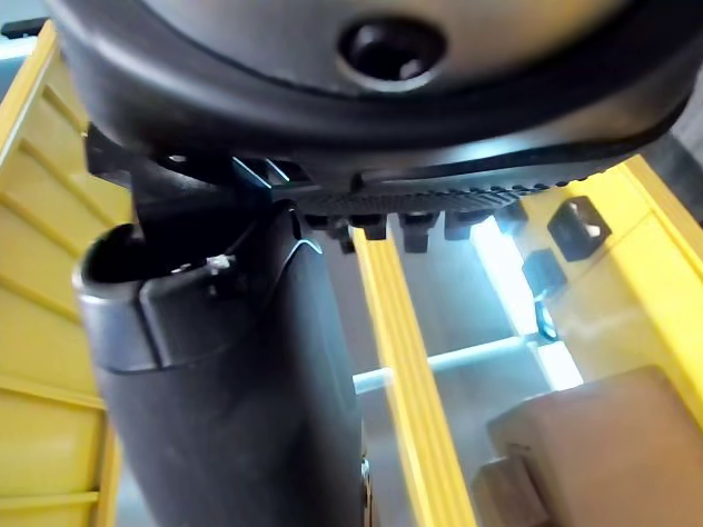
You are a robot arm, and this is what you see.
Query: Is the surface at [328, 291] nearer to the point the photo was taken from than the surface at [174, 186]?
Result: No.
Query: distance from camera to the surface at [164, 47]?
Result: 0.045 meters.
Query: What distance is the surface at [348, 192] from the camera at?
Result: 0.071 meters.
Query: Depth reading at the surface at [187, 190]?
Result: 0.062 meters.
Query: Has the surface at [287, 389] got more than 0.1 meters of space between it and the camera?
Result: No.
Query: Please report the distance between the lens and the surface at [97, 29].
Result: 0.043 meters.
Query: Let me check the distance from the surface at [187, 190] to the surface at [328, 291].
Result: 0.038 meters.
